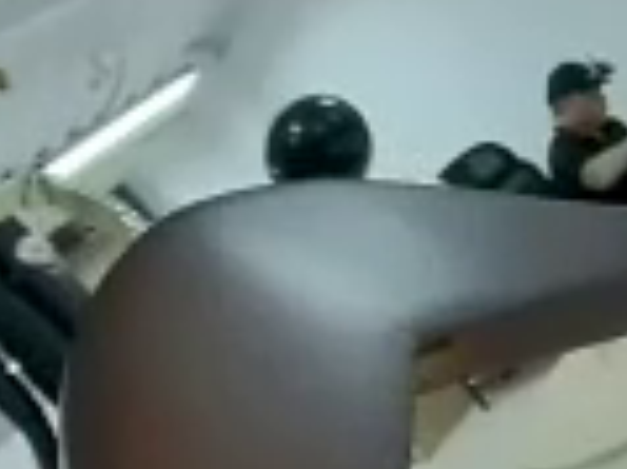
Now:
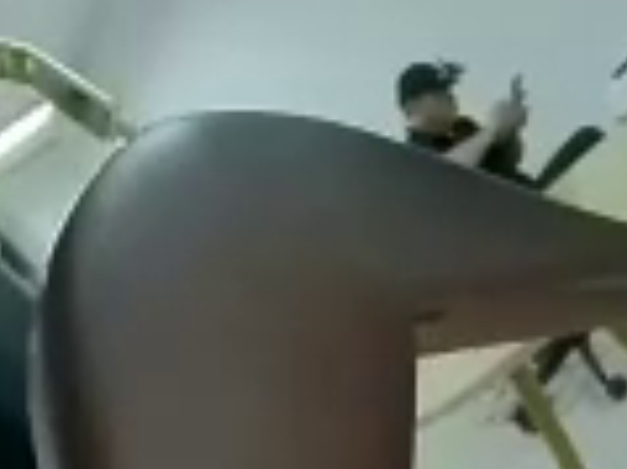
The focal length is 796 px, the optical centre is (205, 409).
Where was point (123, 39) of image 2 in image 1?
[273, 13]
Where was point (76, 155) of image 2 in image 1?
[213, 125]
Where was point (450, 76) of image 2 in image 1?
[600, 76]
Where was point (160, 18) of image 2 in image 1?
out of view
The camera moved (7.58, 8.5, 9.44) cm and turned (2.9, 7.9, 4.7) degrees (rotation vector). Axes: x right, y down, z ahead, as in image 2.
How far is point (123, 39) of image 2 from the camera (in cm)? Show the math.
Same point in image 1: (273, 13)
Lens distortion: too large to triangulate
Estimated depth ≈ 538.2 cm
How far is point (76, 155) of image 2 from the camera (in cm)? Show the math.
Same point in image 1: (213, 125)
Lens distortion: too large to triangulate
Estimated depth ≈ 612.3 cm
